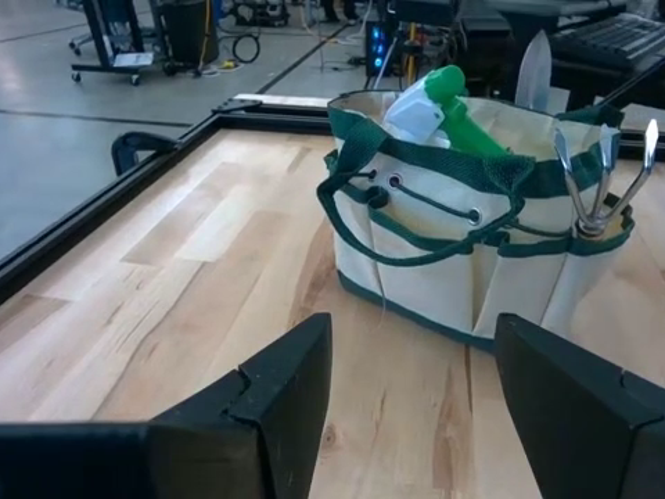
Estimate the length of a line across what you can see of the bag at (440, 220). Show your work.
Actual size ≈ 18.3 cm
Edge pixels: (325, 211), (629, 235)
Apparent size = √((629 − 325)² + (235 − 211)²) = 305 px
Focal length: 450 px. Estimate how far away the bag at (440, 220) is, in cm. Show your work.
Depth = focal length × actual size / apparent size = 450 × 18.3 / 305 = 27.0 cm
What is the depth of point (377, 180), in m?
0.28
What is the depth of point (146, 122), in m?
3.06
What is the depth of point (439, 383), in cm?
30.3
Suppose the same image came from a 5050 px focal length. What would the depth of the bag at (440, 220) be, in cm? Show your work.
Depth = focal length × actual size / apparent size = 5050 × 18.3 / 305 = 303.0 cm
